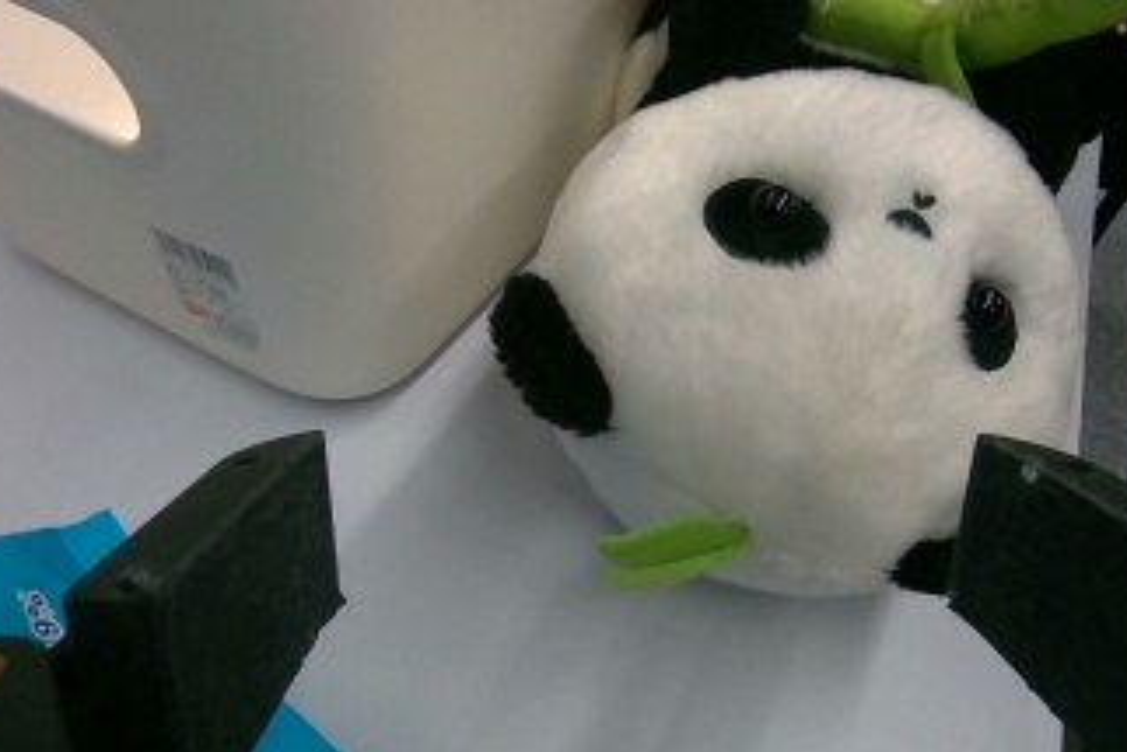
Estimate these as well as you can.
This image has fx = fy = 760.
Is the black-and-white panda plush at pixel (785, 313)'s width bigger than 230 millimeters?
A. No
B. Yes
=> A.
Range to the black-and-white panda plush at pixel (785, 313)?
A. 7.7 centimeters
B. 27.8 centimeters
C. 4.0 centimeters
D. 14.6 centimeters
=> D.
